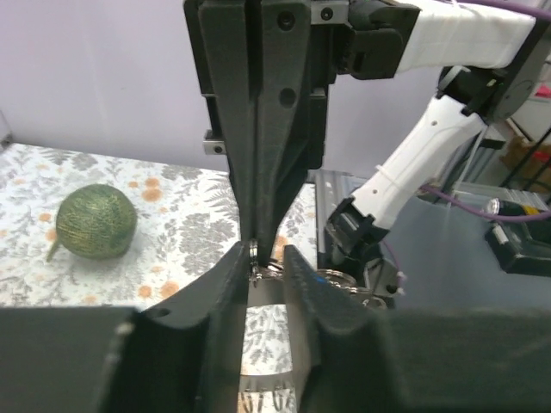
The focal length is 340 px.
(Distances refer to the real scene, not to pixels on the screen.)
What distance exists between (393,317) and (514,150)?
277.8cm

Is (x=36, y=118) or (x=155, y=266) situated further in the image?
(x=36, y=118)

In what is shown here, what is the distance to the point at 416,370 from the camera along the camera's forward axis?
3.0 cm

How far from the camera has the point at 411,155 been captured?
46.0cm

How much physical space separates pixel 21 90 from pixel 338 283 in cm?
78.3

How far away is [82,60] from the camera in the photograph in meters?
0.68

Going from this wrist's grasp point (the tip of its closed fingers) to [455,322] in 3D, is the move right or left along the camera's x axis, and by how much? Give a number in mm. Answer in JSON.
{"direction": "right", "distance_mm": 20}

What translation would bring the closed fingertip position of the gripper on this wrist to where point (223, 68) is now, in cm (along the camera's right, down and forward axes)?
(-2.0, -8.5, 1.1)

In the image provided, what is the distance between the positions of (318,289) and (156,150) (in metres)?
0.79

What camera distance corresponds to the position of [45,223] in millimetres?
616

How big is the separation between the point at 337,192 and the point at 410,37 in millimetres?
511

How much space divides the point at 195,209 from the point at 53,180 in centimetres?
30.9

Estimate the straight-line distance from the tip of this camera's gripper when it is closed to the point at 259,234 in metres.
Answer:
0.01

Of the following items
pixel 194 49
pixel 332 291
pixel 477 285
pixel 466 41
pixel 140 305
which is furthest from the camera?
pixel 477 285

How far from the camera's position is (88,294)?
0.52 m

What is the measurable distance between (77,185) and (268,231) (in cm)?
67.4

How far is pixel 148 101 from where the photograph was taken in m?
0.73

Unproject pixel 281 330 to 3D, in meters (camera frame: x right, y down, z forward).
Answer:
(0.002, 0.023, 0.063)

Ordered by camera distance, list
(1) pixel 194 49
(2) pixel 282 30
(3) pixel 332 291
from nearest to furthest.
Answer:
(3) pixel 332 291 → (2) pixel 282 30 → (1) pixel 194 49

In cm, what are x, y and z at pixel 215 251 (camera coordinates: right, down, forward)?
(-9.6, 7.6, 61.3)

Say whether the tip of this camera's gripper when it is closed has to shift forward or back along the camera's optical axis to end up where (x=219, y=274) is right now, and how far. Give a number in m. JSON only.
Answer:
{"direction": "back", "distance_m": 0.045}

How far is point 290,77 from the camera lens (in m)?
0.16

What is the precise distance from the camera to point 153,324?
1.28 inches

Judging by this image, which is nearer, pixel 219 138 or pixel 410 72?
pixel 219 138

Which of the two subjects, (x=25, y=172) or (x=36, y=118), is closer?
(x=25, y=172)

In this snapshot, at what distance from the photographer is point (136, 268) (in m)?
0.57

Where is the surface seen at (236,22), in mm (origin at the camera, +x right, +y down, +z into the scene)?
(-15, -84, 150)
